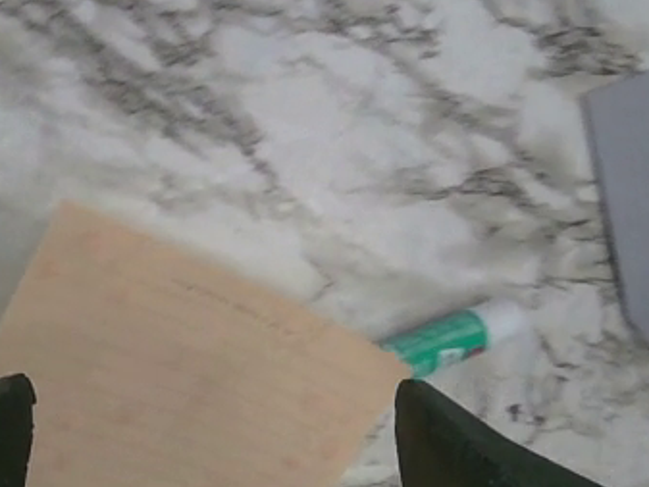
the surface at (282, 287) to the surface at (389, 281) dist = 5 cm
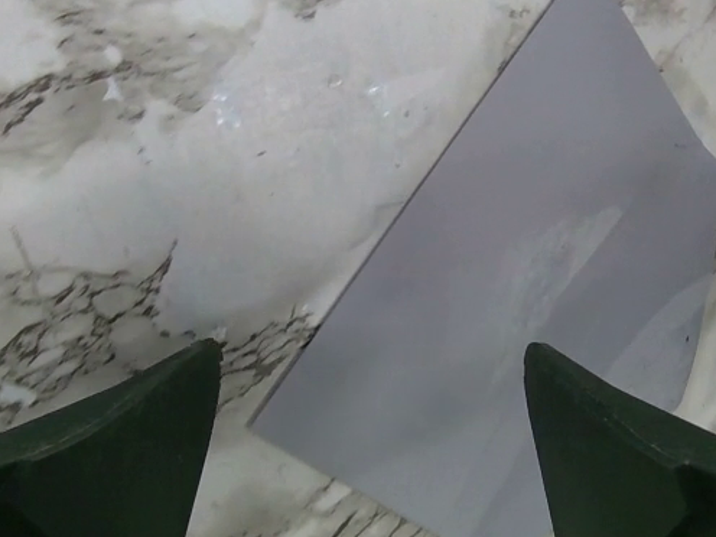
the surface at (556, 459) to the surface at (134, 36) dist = 15 cm
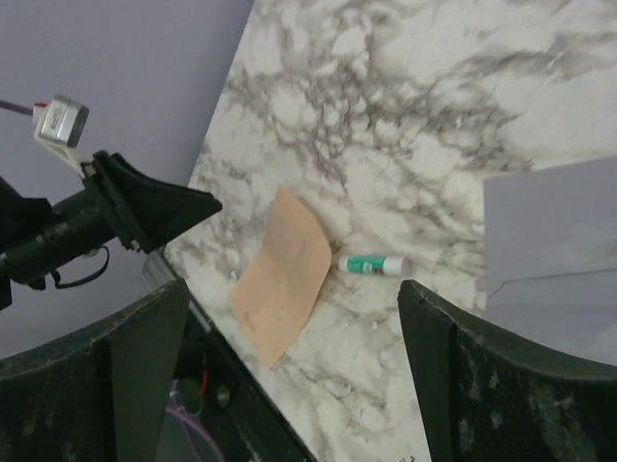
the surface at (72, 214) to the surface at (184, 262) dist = 37 cm
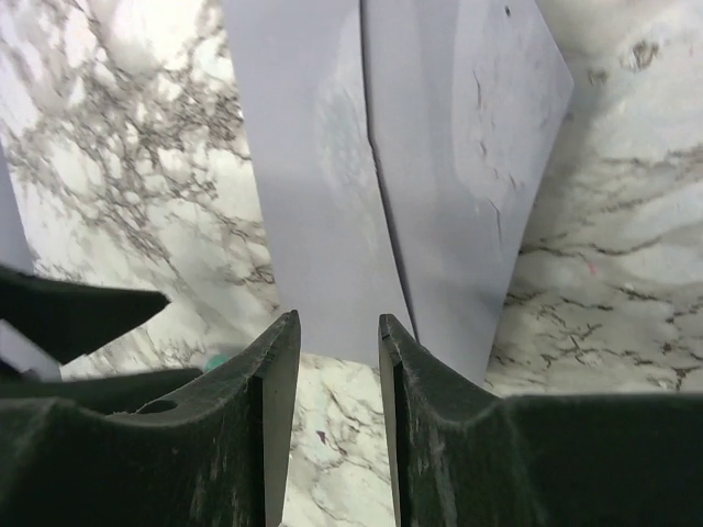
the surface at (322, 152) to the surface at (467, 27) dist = 8 cm
